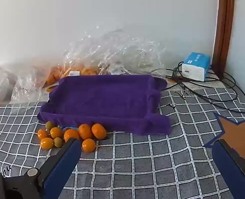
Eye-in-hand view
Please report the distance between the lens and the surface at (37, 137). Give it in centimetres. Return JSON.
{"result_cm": 39.1}
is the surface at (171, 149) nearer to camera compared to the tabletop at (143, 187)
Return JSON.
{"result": false}
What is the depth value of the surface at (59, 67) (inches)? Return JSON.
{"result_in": 24.6}
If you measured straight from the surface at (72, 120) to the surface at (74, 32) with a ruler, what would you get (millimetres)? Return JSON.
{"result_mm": 399}
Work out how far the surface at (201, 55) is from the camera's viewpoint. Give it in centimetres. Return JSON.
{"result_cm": 55.5}
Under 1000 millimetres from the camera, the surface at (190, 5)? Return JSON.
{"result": true}
